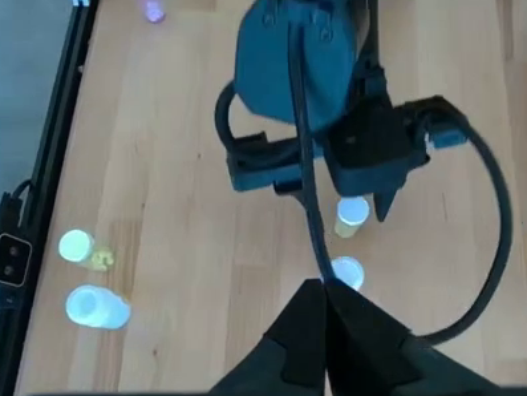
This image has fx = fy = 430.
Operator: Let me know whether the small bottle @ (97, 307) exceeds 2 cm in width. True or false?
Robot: true
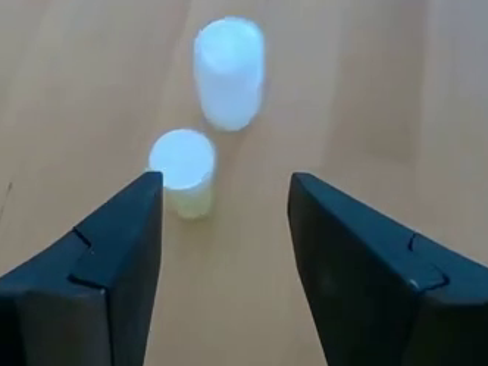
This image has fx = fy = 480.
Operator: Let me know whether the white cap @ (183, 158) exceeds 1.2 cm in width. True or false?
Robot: true
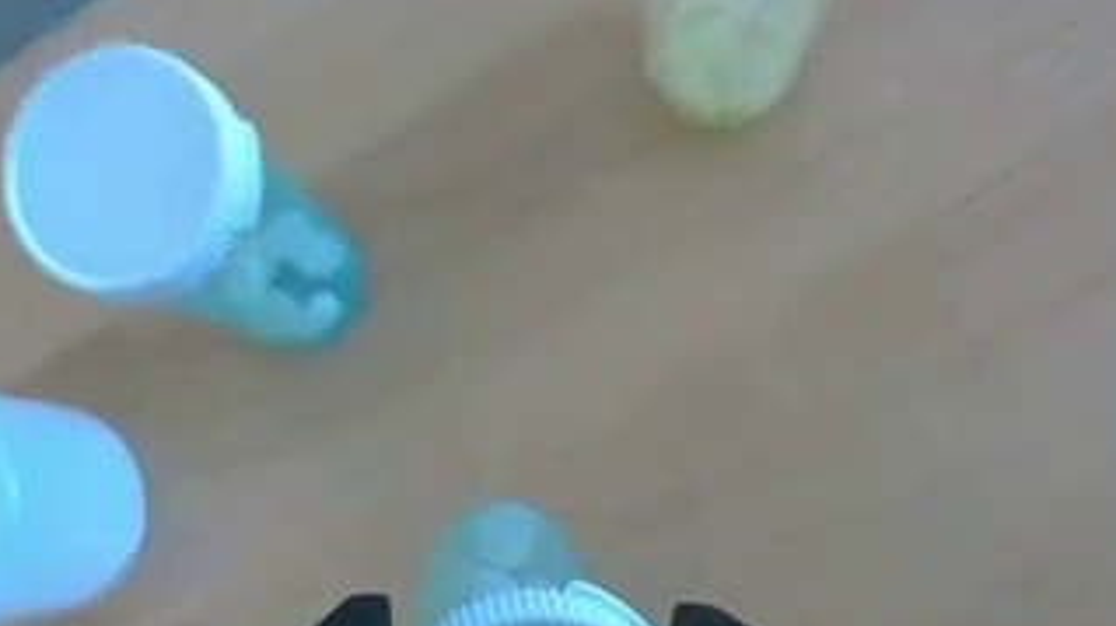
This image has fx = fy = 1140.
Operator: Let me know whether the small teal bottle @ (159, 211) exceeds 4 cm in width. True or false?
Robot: false
